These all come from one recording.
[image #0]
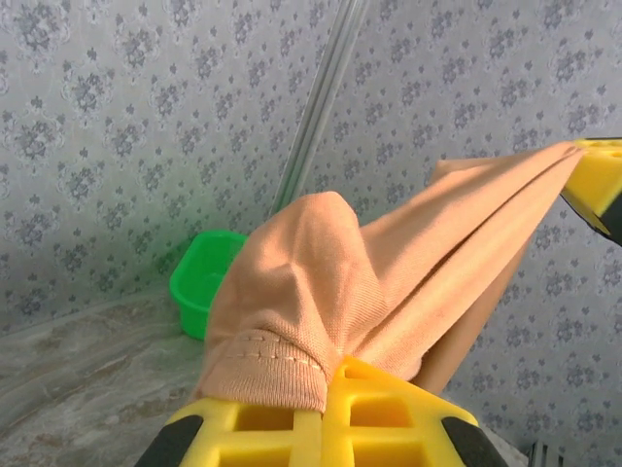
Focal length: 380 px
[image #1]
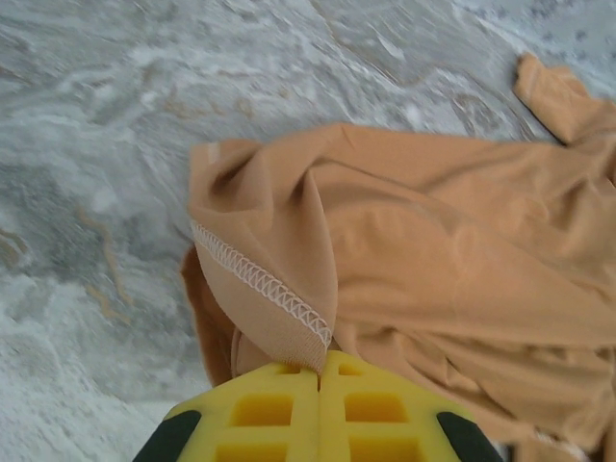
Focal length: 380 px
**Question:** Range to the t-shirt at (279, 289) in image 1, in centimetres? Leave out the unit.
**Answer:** 9.6

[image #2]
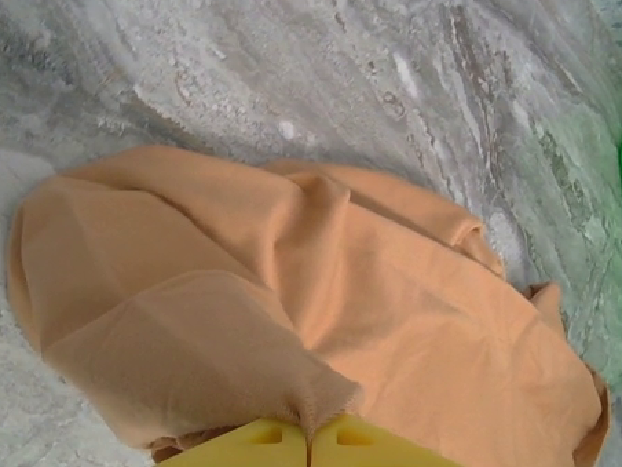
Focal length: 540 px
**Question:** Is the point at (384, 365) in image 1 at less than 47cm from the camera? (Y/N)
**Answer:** Y

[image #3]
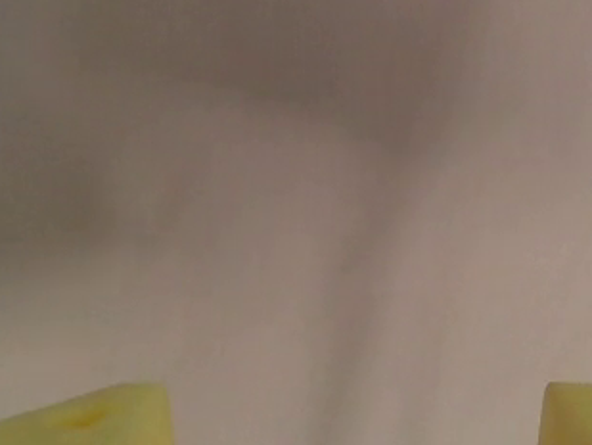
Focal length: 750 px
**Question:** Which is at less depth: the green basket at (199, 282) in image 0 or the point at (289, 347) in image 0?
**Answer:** point at (289, 347) in image 0

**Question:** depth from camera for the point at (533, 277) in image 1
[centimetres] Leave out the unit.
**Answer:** 25.5

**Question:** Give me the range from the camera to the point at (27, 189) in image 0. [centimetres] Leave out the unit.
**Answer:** 48.6

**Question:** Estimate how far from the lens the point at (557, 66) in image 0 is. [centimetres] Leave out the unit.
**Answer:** 61.6

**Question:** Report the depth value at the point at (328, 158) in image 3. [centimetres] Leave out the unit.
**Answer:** 12.4

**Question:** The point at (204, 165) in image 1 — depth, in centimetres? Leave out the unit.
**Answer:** 22.5

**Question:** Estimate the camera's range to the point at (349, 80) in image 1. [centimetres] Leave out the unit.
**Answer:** 30.1

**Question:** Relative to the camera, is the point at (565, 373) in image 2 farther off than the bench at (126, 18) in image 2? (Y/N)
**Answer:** Y

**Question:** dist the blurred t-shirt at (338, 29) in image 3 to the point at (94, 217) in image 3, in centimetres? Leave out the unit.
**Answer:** 4.8

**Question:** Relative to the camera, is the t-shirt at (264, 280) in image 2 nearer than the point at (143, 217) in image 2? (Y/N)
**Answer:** N

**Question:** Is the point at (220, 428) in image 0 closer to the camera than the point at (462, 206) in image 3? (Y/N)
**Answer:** Y

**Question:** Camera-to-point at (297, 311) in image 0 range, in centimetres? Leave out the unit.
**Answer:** 7.3

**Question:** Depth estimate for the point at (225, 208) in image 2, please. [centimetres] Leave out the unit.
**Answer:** 23.4

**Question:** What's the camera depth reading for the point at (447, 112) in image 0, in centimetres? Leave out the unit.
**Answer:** 72.4

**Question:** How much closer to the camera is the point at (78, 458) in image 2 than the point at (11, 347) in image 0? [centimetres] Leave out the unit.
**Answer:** 32.4

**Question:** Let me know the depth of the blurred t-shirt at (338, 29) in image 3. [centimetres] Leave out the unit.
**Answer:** 11.8

